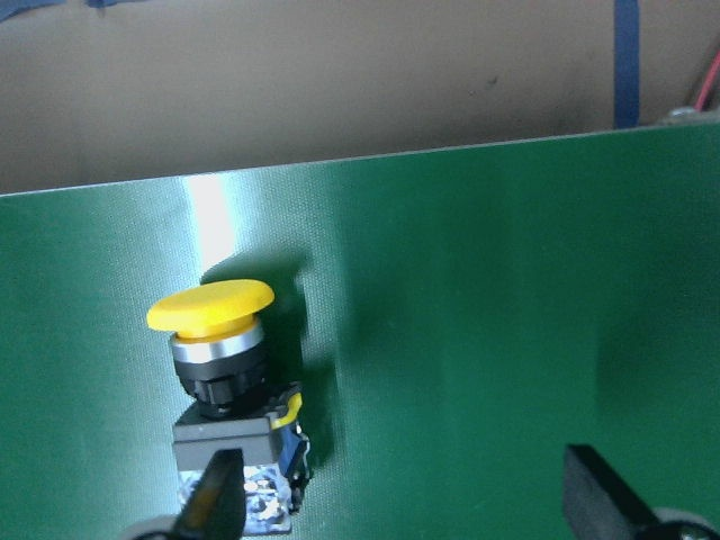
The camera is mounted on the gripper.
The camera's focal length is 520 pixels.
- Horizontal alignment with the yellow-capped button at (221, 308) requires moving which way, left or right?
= left
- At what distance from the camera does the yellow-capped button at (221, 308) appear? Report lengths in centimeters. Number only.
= 15.9
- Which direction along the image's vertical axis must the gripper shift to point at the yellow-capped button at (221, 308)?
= up
